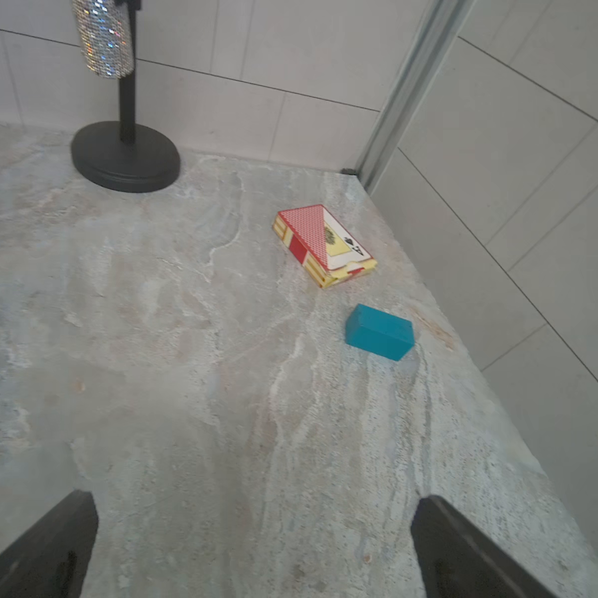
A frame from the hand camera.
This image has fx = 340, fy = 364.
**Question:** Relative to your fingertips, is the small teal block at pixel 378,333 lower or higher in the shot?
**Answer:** The small teal block at pixel 378,333 is higher in the shot.

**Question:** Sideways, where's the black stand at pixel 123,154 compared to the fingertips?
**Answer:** Something like 15.4 cm left.

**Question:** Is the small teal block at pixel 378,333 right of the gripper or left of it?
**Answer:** Confirmed: right.

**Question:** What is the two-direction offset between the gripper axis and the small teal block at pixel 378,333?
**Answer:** Go 10.2 cm right and 5.9 cm down.

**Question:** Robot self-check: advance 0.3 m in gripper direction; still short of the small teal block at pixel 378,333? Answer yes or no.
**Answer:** no

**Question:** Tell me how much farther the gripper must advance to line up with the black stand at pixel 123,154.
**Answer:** Around 34.2 cm forward.

